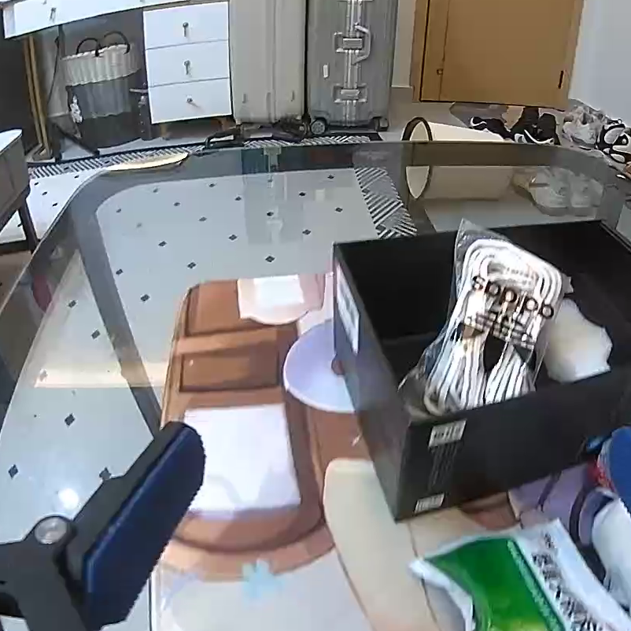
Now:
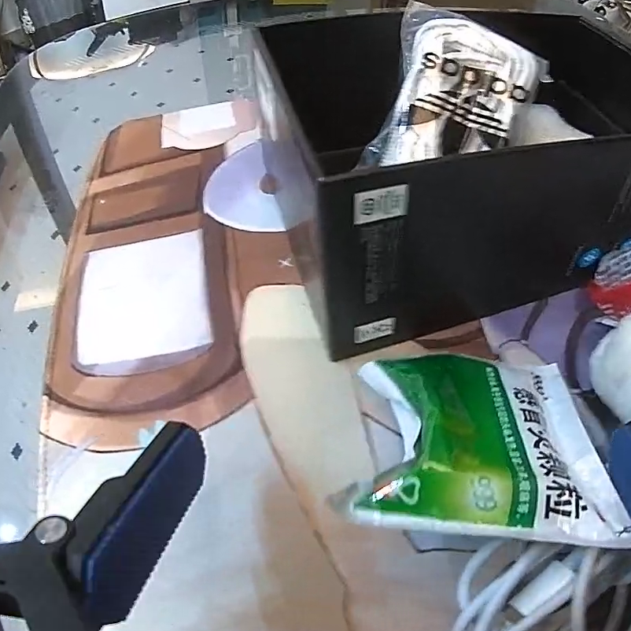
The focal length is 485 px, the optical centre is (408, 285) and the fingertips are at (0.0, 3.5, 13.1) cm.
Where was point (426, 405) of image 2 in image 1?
[474, 589]
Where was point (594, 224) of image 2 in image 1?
[598, 421]
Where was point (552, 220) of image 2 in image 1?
[566, 423]
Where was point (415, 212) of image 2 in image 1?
[468, 435]
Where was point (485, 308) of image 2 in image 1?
[511, 483]
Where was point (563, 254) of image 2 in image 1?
[574, 443]
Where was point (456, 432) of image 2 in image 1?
[501, 606]
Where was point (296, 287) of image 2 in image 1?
[365, 461]
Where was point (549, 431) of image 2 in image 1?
[565, 583]
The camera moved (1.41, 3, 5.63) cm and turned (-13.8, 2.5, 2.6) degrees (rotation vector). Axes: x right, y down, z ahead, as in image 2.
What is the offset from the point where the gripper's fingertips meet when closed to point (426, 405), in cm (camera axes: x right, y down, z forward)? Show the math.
In image 1: (474, 589)
Lens distortion: too large to triangulate
Depth by eye ≈ 11.9 cm
Right of the camera = (x - centre x) * depth / focal length = (426 - 408) * 11.9 / 485 = 0.4 cm
Down from the camera = (y - centre y) * depth / focal length = (405 - 285) * 11.9 / 485 = 2.9 cm
Offset = (right, down, depth) - fingertips = (0.4, 2.9, 11.9) - (0.0, 3.5, 13.1) = (0.4, -0.6, -1.2) cm
Would the fingertips close on that exact spot? yes
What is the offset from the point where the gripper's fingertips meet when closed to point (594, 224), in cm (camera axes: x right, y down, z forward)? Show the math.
In image 1: (598, 421)
Lens distortion: too large to triangulate
Depth by eye ≈ 15.9 cm
Right of the camera ≈ 6.5 cm
Down from the camera ≈ -2.1 cm
Offset = (right, down, depth) - fingertips = (6.5, -2.1, 15.9) - (0.0, 3.5, 13.1) = (6.5, -5.6, 2.8) cm
Would the fingertips close on that exact spot? no
